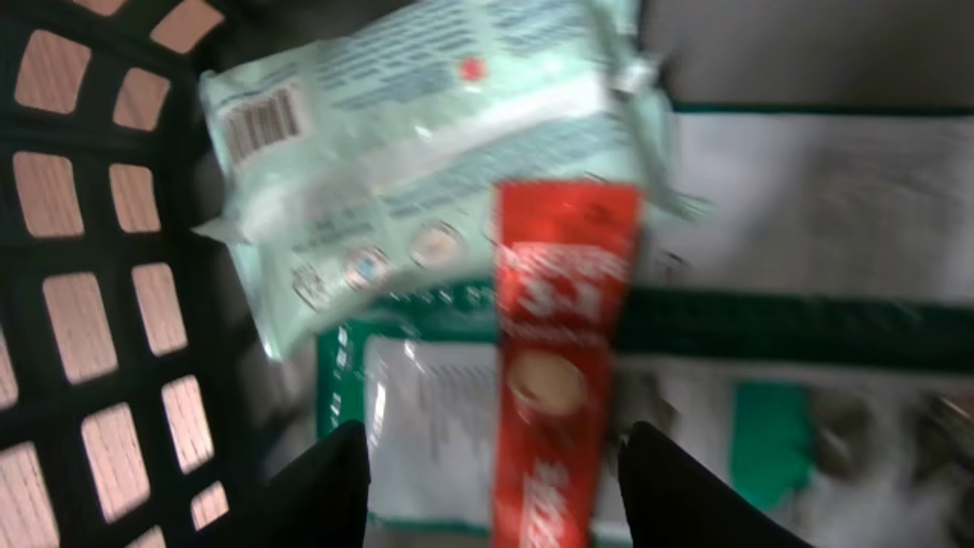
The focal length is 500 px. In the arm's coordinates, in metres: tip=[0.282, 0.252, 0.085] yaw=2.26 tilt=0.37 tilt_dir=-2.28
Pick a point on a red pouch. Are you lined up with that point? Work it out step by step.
Red pouch: at (569, 219)
Where the gripper would land: (496, 388)
Gap right in the image ~ 0.017 m
Gap up in the image ~ 0.044 m
Image right, in the arm's axes = (cos(yaw), sin(yaw)) = (cos(2.26), sin(2.26)) = (-0.636, 0.772)
Image up, in the arm's axes = (-sin(yaw), cos(yaw)) = (-0.772, -0.636)
Move = gap right * image right + gap up * image up = 0.017 * (-0.636, 0.772) + 0.044 * (-0.772, -0.636) = (-0.045, -0.015) m
Goal = tip + move = (0.282, 0.252) + (-0.045, -0.015) = (0.237, 0.237) m
Distance to move = sqrt((-0.045)**2 + (-0.015)**2) = 0.047 m
Lined up (within 0.02 m)? 0.047 >= 0.02, so no
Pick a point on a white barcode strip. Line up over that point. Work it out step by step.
White barcode strip: at (262, 121)
Where the gripper would land: (496, 388)
Gap right in the image ~ -0.063 m
Gap up in the image ~ 0.070 m
Image right, in the arm's axes = (cos(yaw), sin(yaw)) = (cos(2.26), sin(2.26)) = (-0.636, 0.772)
Image up, in the arm's axes = (-sin(yaw), cos(yaw)) = (-0.772, -0.636)
Move = gap right * image right + gap up * image up = -0.063 * (-0.636, 0.772) + 0.070 * (-0.772, -0.636) = (-0.014, -0.093) m
Goal = tip + move = (0.282, 0.252) + (-0.014, -0.093) = (0.268, 0.159) m
Distance to move = sqrt((-0.014)**2 + (-0.093)**2) = 0.094 m
Lined up before the move (within 0.02 m)? 0.094 >= 0.02, so no
